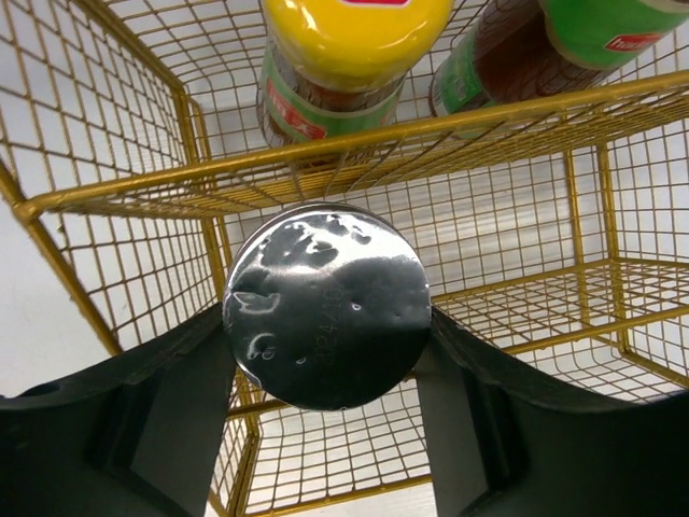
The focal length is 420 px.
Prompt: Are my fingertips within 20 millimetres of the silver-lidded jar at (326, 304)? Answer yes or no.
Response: no

